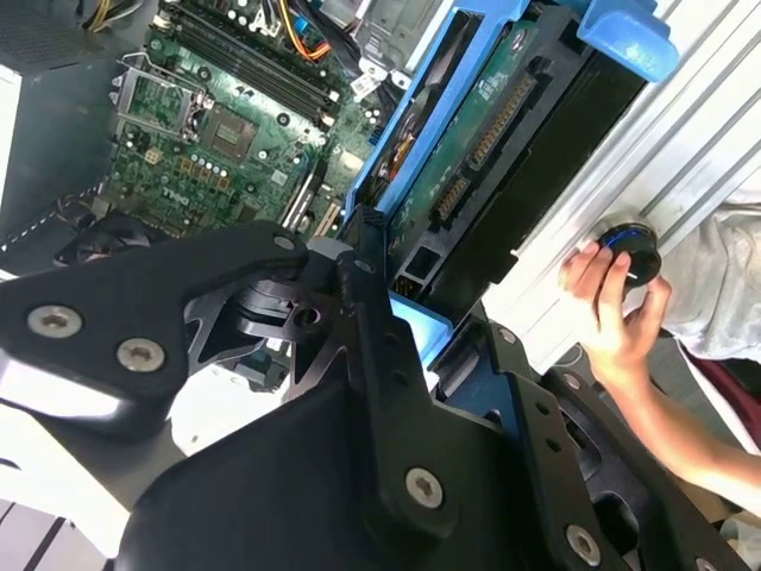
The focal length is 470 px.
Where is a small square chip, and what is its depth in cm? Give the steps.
Position in the image: (228, 133)
Edges: (207, 123), (250, 145)
Apparent size = sqrt((250 - 207)^2 + (145 - 123)^2) = 48 px
Physical size ≈ 4.1 cm
Depth = focal length * physical size / apparent size = 470 * 4.1 / 48 = 40.1 cm
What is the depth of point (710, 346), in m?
0.785
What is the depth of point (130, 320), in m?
0.070
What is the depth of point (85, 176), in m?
0.424
